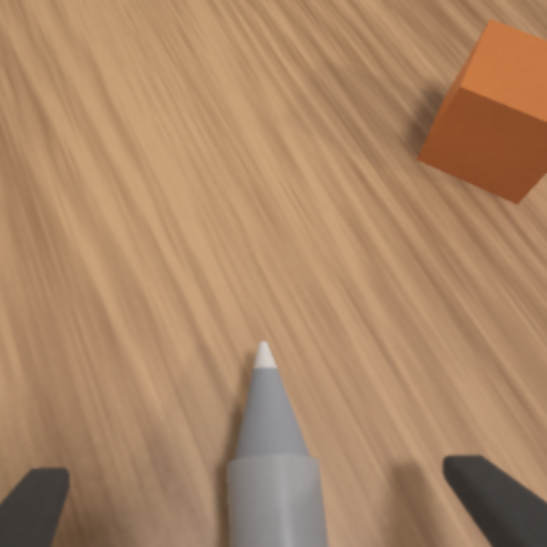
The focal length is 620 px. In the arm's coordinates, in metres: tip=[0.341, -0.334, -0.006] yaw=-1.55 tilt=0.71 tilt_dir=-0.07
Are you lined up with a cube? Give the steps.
Cube: at (510, 111)
Spot straight below the gripper: (245, 486)
Gap right in the picture ≈ 0.063 m
Gap up in the picture ≈ 0.074 m
Picture right, in the arm's axes = (cos(yaw), sin(yaw)) = (cos(-1.55), sin(-1.55)) = (0.021, -1.000)
Picture up, in the arm's axes = (-sin(yaw), cos(yaw)) = (1.000, 0.021)
Move = gap right × picture right + gap up × picture up = 0.063 × (0.021, -1.000) + 0.074 × (1.000, 0.021) = (0.075, -0.061) m
Target = tip + move = (0.341, -0.334) + (0.075, -0.061) = (0.416, -0.395) m
Length of the move = √(0.075² + (-0.061)²) = 0.097 m
Lined up (within 0.02 m)? 0.097 ≥ 0.02, so no
